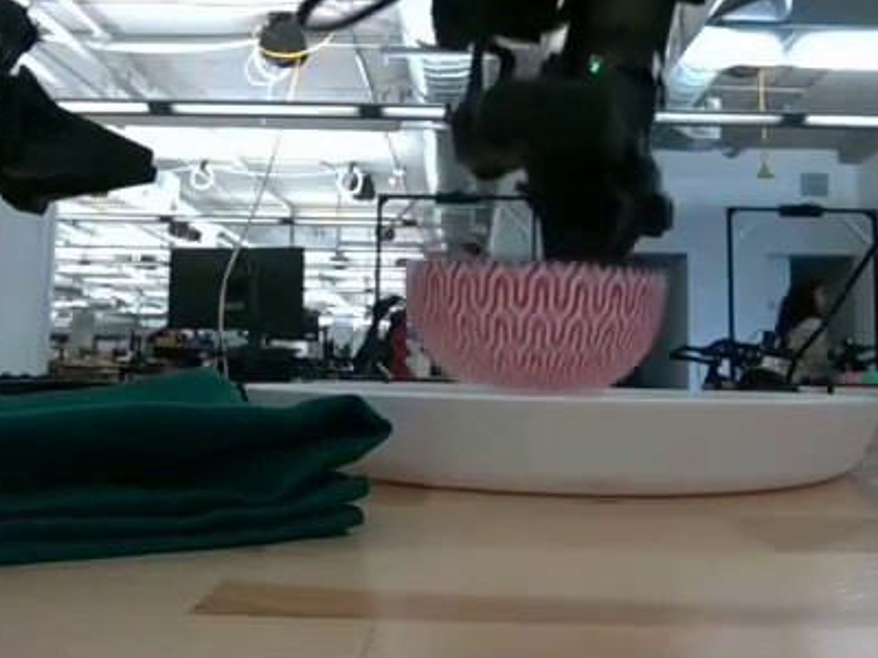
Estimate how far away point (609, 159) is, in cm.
31.7
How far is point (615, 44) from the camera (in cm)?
36.8
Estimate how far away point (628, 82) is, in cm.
36.7
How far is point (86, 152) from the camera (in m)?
0.415
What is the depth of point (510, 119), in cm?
31.2
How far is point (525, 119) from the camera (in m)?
0.309
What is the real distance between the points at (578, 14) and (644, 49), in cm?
4.2
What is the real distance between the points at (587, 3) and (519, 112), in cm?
11.1
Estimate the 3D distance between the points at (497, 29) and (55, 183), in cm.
29.4
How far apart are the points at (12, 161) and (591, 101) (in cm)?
31.2
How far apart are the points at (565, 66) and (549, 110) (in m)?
0.090
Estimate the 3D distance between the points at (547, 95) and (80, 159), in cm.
27.8
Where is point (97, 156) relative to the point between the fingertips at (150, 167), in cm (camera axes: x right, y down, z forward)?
-1.5, 0.0, -3.6
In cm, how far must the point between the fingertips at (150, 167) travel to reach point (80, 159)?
4.7
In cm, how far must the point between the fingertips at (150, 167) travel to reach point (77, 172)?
4.8
